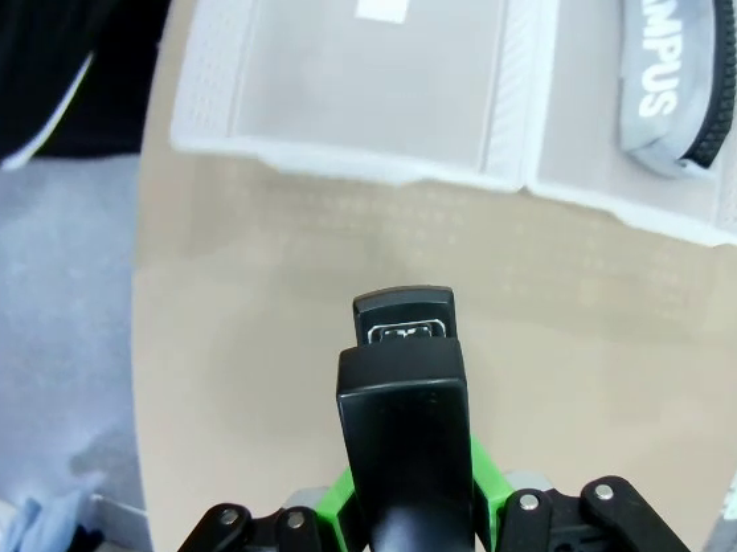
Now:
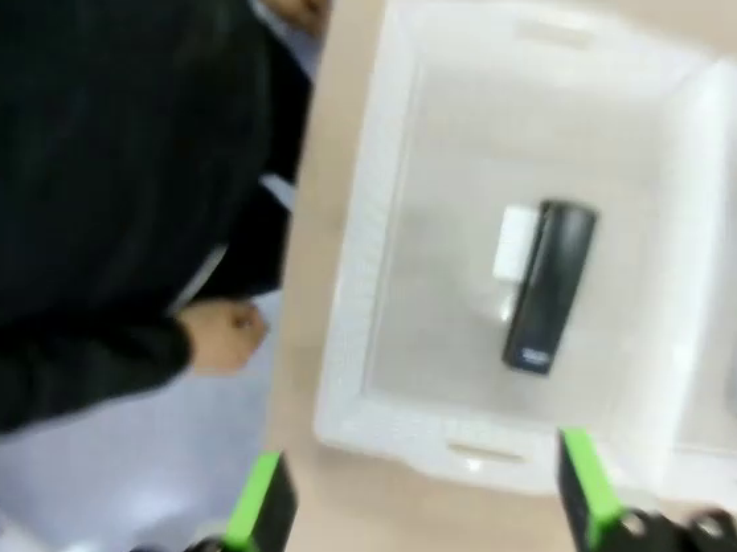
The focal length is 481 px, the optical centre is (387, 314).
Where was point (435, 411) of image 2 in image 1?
[302, 146]
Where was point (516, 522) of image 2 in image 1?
[399, 270]
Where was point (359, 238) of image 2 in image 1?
out of view
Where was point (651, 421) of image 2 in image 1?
[520, 119]
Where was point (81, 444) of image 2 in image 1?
[6, 364]
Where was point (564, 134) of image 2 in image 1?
out of view
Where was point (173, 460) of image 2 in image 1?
[95, 364]
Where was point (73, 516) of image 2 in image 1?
[6, 445]
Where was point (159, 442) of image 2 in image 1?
[79, 348]
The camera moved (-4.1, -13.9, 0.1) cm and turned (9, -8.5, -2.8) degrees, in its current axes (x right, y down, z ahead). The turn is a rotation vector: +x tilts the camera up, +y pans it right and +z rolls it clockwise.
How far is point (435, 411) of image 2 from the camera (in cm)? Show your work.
In image 1: (302, 146)
Lens distortion: too large to triangulate
Depth ≈ 34.4 cm
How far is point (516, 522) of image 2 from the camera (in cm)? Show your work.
In image 1: (399, 270)
Lens distortion: too large to triangulate
Depth ≈ 34.5 cm
